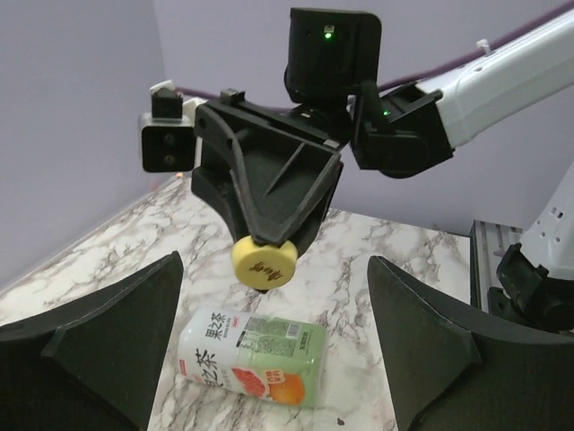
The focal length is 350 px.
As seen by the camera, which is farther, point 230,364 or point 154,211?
point 154,211

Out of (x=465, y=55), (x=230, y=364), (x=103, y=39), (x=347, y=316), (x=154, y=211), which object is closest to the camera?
(x=230, y=364)

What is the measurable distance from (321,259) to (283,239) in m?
0.492

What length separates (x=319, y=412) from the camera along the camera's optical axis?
41.4 centimetres

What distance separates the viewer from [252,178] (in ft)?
0.654

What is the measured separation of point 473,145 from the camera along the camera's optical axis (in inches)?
26.66

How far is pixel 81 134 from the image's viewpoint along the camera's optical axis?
2.204ft

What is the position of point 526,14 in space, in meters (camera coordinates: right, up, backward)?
(0.378, 0.328, -0.557)

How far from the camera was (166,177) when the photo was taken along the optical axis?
921mm

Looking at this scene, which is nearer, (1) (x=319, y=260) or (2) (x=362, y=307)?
(2) (x=362, y=307)

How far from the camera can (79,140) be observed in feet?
2.200

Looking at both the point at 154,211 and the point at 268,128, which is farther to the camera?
the point at 154,211

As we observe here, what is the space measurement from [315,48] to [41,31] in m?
0.554

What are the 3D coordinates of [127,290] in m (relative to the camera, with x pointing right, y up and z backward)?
(-0.047, -0.020, -0.101)

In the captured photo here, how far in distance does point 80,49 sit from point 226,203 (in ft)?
1.996

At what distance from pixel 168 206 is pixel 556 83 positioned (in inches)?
28.81

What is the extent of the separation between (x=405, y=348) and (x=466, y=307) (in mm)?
25

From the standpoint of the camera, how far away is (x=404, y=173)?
29.6 centimetres

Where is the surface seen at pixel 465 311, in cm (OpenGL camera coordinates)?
(4.5, -2.3, -8.9)

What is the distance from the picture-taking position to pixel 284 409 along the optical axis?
41.7 cm

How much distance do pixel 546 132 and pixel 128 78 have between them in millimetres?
827

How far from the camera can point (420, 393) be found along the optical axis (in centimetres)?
9.6

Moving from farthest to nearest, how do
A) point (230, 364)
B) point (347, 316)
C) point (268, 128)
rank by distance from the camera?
1. point (347, 316)
2. point (230, 364)
3. point (268, 128)
